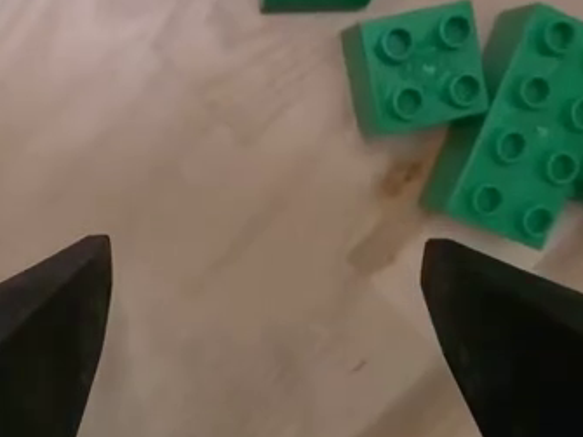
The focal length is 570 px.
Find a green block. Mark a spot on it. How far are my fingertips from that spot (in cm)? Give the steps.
Where the fingertips would meet: pixel (262, 270), depth ~ 11.0 cm
Green block: pixel (556, 61), depth ~ 15.6 cm
Ahead = object depth - fingertip depth = 15.6 - 11.0 = 4.6 cm
Right of the fingertips ~ 8.6 cm
Down from the fingertips ~ -5.0 cm
Total distance = sqrt(ahead**2 + right**2 + down**2) = sqrt(4.6**2 + 8.6**2 + (-5.0)**2) = 11.0 cm
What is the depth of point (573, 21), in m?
0.153
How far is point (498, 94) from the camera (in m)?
0.156
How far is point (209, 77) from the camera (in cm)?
17.0
